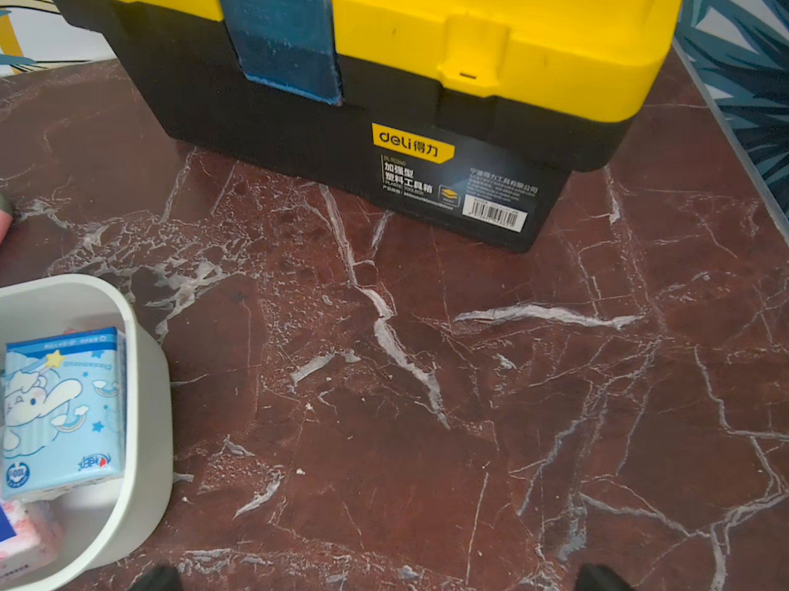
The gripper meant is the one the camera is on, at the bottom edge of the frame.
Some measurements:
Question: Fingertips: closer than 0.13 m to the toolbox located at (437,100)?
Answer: nope

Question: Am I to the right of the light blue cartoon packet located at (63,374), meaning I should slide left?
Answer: yep

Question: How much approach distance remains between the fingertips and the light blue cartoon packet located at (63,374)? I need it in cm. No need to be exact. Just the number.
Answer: 12

